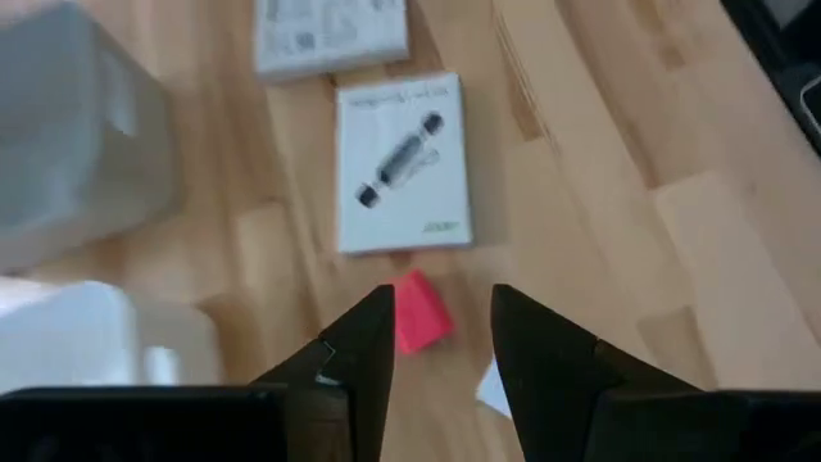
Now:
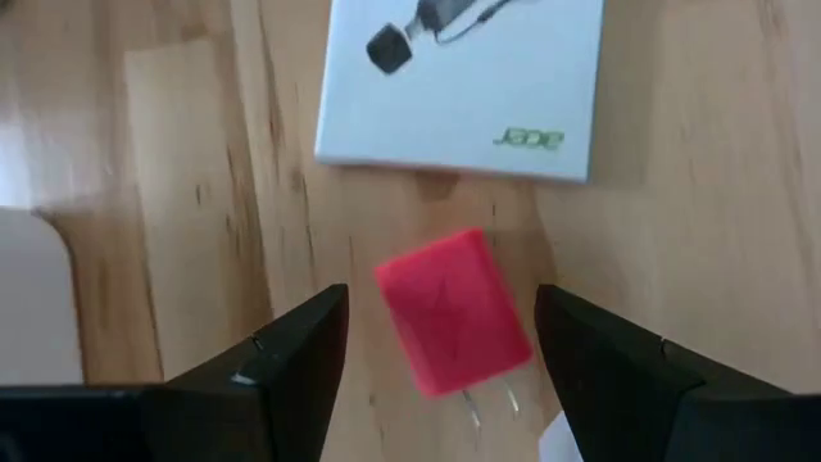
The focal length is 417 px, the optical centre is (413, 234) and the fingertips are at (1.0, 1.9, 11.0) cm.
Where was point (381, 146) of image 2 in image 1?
[370, 243]
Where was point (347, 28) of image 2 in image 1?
[346, 188]
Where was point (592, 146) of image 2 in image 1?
[472, 226]
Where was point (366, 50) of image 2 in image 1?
[356, 198]
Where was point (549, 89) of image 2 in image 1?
[446, 202]
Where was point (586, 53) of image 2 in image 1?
[461, 182]
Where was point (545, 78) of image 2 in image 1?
[443, 197]
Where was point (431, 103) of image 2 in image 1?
[391, 218]
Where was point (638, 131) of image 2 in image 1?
[499, 214]
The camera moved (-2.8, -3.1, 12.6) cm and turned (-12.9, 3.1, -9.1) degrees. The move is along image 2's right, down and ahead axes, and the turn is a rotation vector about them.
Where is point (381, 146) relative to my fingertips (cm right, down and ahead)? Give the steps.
Match in image 1: (370, 243)
Lens distortion: small, but the parallax is too slight for a reliable depth
Depth by eye ~ 13.0 cm
Right of the camera = (x - centre x) * depth / focal length = (381 - 413) * 13.0 / 417 = -1.0 cm
Down from the camera = (y - centre y) * depth / focal length = (146 - 234) * 13.0 / 417 = -2.7 cm
Offset = (right, down, depth) - fingertips = (-1.0, -2.7, 13.0) - (1.0, 1.9, 11.0) = (-2.0, -4.6, 2.0) cm
Is that point where the fingertips would close? no
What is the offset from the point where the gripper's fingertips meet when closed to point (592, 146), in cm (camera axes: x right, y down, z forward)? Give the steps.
Match in image 1: (472, 226)
Lens distortion: small
With the camera's turn undone = (472, 226) rotated by (12.9, -3.1, 9.1) degrees = (459, 139)
Shift in x = 459 - 592 = -133 px
Pixels from centre = 459 - 413 = 46 px
Depth = (focal length * move right - pixels from centre * move ahead) / shift = (417 * (-2.8) - 46 * 12.6) / (-133) = (-1167.6 - 579.6) / (-133) = -1747.2 / (-133) = 13.1 cm
Right of the camera = (x - centre x) * depth / focal length = (592 - 413) * 13.1 / 417 = 5.6 cm
Down from the camera = (y - centre y) * depth / focal length = (146 - 234) * 13.1 / 417 = -2.8 cm
Offset = (right, down, depth) - fingertips = (5.6, -2.8, 13.1) - (1.0, 1.9, 11.0) = (4.6, -4.7, 2.1) cm
Is that point where the fingertips would close? no
